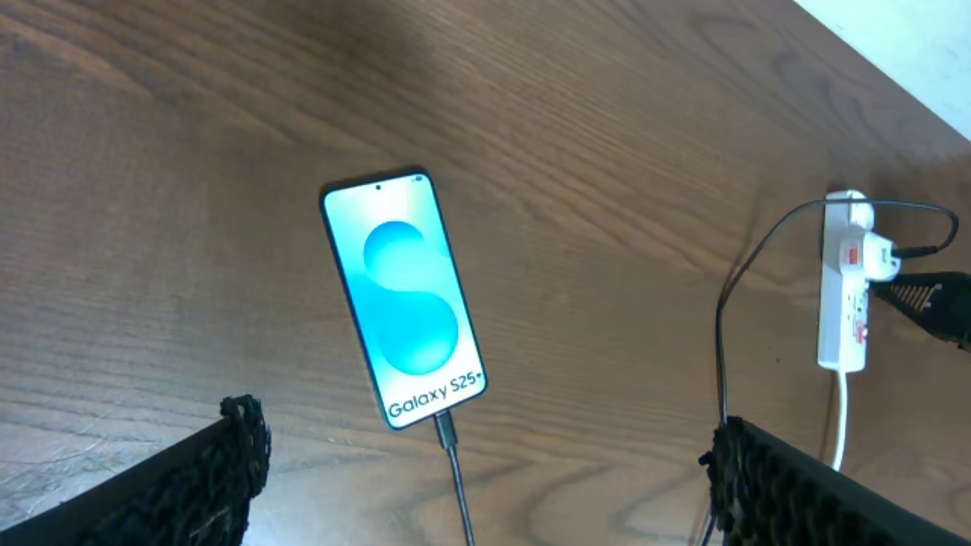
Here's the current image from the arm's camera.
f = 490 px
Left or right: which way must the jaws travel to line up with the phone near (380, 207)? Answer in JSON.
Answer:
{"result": "left"}
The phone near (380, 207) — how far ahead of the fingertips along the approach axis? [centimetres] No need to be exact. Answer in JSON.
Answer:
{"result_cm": 23}
